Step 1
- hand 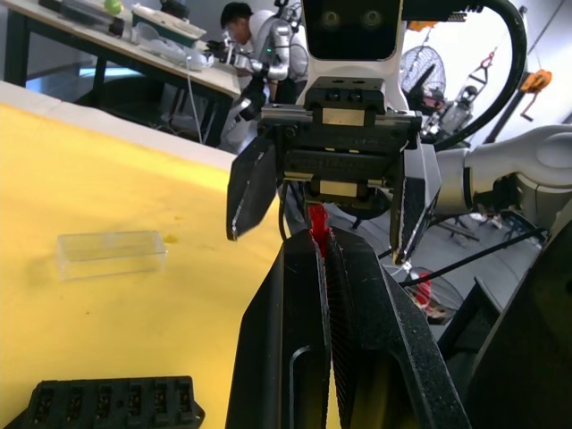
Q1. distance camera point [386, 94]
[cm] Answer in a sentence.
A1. Point [386, 94] appears at a camera distance of 17.5 cm.

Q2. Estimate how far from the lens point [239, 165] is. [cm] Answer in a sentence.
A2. Measured from the camera, point [239, 165] is 14.7 cm away.

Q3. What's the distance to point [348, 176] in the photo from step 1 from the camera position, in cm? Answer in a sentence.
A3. Seen from the camera, point [348, 176] in the photo from step 1 lies at a depth of 17.6 cm.

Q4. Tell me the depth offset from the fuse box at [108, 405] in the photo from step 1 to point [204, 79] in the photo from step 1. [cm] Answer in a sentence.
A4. The distance from the camera to point [204, 79] in the photo from step 1 minus the distance to the fuse box at [108, 405] in the photo from step 1 comes out to 97.1 cm.

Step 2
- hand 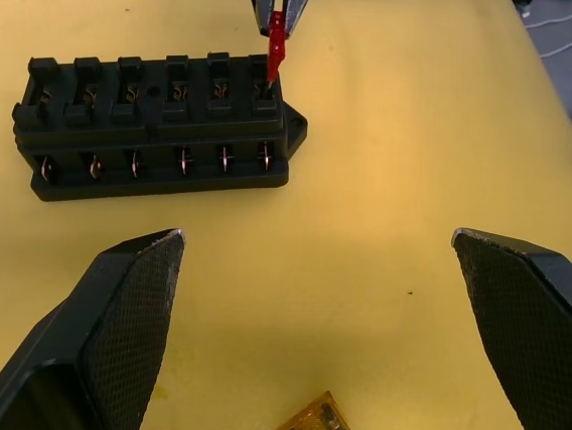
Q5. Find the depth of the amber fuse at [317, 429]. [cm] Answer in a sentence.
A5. The z-distance from the camera to the amber fuse at [317, 429] is 11.8 cm.

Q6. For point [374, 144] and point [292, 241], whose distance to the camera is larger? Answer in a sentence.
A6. Between point [292, 241] and point [374, 144], the one that lies farther from the camera is point [374, 144].

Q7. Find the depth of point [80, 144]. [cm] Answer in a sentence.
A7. Looking through the camera, point [80, 144] is about 13.7 cm away.

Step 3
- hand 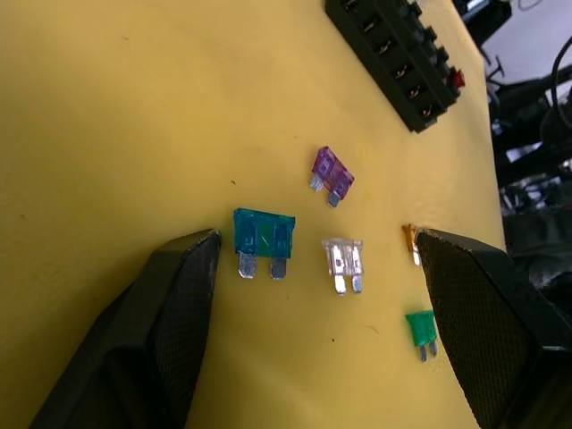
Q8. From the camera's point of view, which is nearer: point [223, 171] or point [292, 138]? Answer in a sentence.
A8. Between point [292, 138] and point [223, 171], the nearer to the camera turns out to be point [223, 171].

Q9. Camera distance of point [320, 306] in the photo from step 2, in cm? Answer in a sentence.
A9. From the lens, point [320, 306] in the photo from step 2 is about 13.7 cm away.

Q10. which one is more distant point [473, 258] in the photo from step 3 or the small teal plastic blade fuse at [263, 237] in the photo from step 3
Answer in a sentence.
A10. Of point [473, 258] in the photo from step 3 and the small teal plastic blade fuse at [263, 237] in the photo from step 3, the more distant from the viewpoint is the small teal plastic blade fuse at [263, 237] in the photo from step 3.

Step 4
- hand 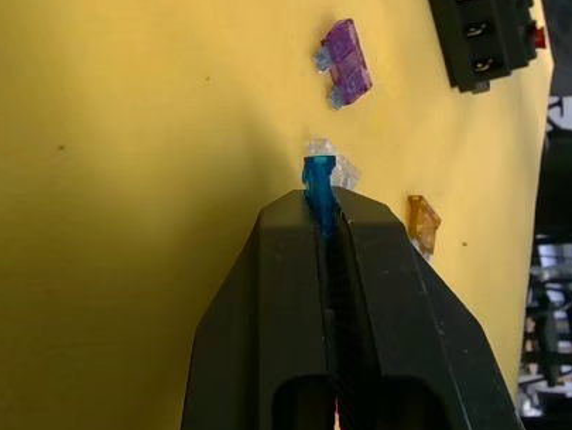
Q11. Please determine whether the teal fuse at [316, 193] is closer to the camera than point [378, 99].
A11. yes

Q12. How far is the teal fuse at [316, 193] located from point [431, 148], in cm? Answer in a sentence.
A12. Going straight from the teal fuse at [316, 193] to point [431, 148] covers 12.0 cm.

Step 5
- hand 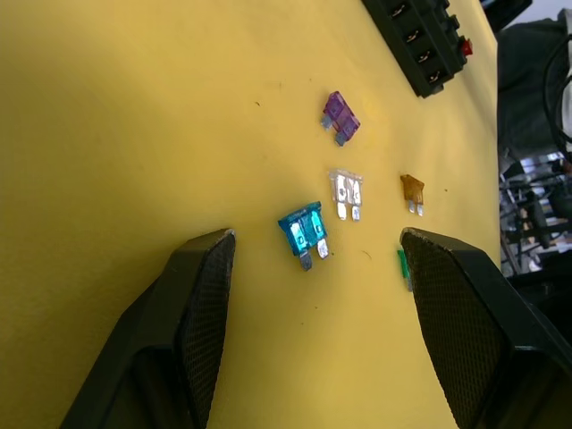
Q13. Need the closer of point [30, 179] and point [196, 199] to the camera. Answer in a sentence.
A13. Of point [30, 179] and point [196, 199], the shallower in depth is point [30, 179].

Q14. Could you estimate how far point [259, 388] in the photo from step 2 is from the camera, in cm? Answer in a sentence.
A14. The distance from the camera to point [259, 388] in the photo from step 2 is 12.4 cm.

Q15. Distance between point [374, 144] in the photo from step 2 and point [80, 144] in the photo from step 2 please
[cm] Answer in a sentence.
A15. The segment joining point [374, 144] in the photo from step 2 and point [80, 144] in the photo from step 2 has a length of 11.5 cm.

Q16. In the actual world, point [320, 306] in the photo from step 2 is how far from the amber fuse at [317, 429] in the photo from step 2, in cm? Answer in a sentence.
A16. As the crow flies, point [320, 306] in the photo from step 2 to the amber fuse at [317, 429] in the photo from step 2 is 3.7 cm.

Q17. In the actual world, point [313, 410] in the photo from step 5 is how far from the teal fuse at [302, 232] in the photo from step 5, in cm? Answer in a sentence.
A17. Taking depth into account, point [313, 410] in the photo from step 5 and the teal fuse at [302, 232] in the photo from step 5 are 5.2 cm apart.

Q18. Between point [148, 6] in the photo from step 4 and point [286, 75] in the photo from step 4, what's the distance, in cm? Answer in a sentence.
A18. The Euclidean distance from point [148, 6] in the photo from step 4 to point [286, 75] in the photo from step 4 measures 4.0 cm.

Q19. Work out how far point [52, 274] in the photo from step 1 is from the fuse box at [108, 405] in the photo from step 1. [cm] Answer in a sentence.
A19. In the real scene, point [52, 274] in the photo from step 1 and the fuse box at [108, 405] in the photo from step 1 are separated by 14.6 cm, point to point.

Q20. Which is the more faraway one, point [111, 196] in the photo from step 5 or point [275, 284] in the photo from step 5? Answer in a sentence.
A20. For point [111, 196] in the photo from step 5 versus point [275, 284] in the photo from step 5, the deeper object is point [275, 284] in the photo from step 5.

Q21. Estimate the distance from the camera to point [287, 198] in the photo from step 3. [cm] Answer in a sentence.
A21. Point [287, 198] in the photo from step 3 has a depth from the camera of 12.0 cm.

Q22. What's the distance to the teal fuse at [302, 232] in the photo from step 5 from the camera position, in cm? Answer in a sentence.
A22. Seen from the camera, the teal fuse at [302, 232] in the photo from step 5 lies at a depth of 11.1 cm.

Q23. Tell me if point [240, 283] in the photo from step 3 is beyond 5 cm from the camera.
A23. yes

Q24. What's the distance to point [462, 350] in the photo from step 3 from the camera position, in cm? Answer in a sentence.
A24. The estimated depth of point [462, 350] in the photo from step 3 from the camera is 7.7 cm.

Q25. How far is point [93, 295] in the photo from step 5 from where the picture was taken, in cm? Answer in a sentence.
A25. In camera coordinates, point [93, 295] in the photo from step 5 has a depth of 7.1 cm.

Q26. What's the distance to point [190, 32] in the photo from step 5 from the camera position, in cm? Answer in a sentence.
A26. The depth of point [190, 32] in the photo from step 5 is 10.5 cm.

